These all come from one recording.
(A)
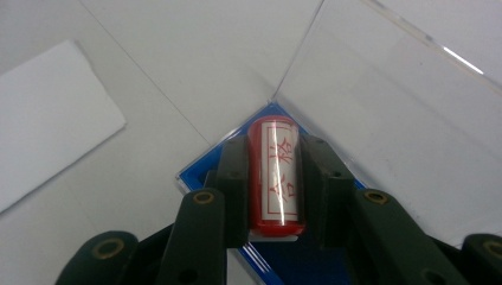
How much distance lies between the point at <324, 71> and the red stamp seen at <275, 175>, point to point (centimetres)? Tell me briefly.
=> Approximately 15.0 cm.
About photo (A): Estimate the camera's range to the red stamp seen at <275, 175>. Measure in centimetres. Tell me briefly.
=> Around 8.7 cm.
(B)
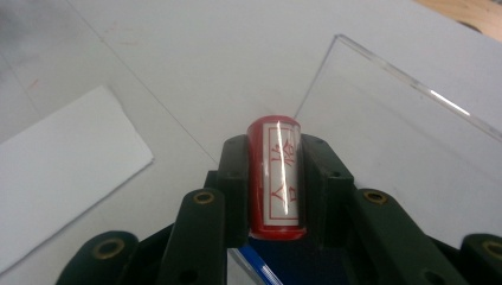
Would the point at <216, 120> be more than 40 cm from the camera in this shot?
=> No
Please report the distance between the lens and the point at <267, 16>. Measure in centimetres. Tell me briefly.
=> Somewhere near 29.6 cm.
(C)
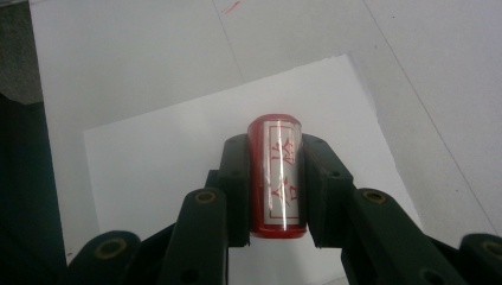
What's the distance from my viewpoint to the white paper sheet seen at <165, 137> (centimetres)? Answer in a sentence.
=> I'd say 13.3 cm.
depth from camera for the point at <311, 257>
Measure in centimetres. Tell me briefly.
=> Roughly 11.9 cm from the viewpoint.
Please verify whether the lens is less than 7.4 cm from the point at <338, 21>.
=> No
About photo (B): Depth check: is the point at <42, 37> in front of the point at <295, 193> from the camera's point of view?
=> No
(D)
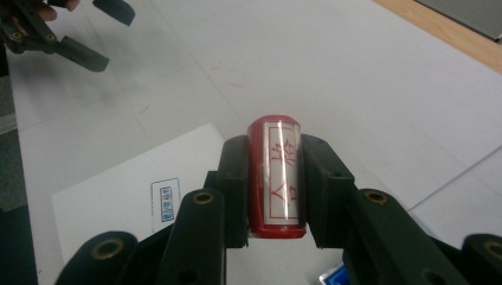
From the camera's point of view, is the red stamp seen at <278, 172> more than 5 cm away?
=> Yes
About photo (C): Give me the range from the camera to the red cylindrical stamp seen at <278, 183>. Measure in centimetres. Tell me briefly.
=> Approximately 8.6 cm.
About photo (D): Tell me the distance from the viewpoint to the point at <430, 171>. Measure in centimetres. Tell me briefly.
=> Close to 23.2 cm.
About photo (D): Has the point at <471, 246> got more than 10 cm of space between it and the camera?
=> No
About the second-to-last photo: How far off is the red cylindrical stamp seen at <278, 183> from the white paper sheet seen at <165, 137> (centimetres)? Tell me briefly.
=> Looks like 7.3 cm.
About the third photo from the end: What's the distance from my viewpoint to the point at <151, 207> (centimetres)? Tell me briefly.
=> 19.4 cm, roughly.
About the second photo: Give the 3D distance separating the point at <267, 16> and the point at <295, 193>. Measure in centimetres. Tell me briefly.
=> Close to 26.5 cm.
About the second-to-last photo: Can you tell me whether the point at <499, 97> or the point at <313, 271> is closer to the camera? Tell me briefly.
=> The point at <313, 271>, by the look of it.
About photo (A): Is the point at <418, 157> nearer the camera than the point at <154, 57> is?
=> Yes
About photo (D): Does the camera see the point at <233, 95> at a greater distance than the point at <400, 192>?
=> Yes
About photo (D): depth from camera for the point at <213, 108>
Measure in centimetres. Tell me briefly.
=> Depth: 27.4 cm.
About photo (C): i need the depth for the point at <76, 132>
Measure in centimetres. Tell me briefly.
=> About 13.4 cm from the camera.
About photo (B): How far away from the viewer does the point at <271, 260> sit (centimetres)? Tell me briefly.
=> 16.1 cm or so.
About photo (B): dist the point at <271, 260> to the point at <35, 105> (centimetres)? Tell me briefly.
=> 26.0 cm
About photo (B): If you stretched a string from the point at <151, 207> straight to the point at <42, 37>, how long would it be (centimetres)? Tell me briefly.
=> About 25.3 cm.
